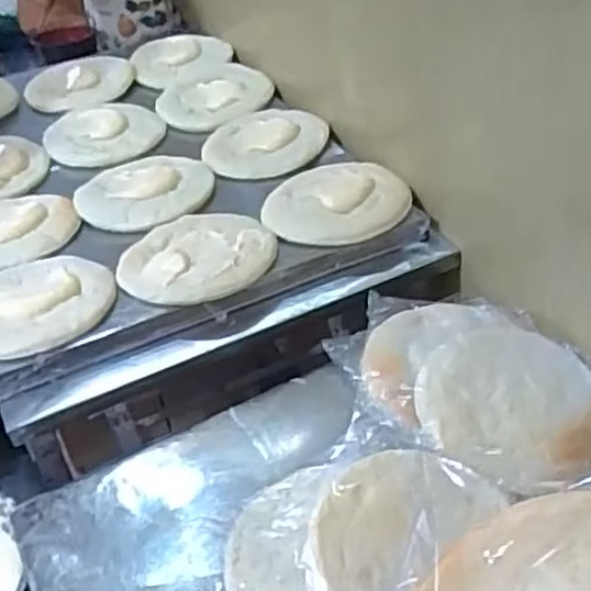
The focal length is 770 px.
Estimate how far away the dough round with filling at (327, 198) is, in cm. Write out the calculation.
Opposite edges: (259, 216), (411, 194)
Physical size ≈ 21.3 cm
Apparent size = √((411 - 259)² + (216 - 194)²) = 154 px
Depth = focal length × physical size / apparent size = 770 × 21.3 / 154 = 106.5 cm
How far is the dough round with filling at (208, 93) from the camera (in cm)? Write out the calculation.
Opposite edges: (162, 118), (264, 74)
Physical size ≈ 20.4 cm
Apparent size = √((264 - 162)² + (118 - 74)²) = 111 px
Depth = focal length × physical size / apparent size = 770 × 20.4 / 111 = 141.5 cm
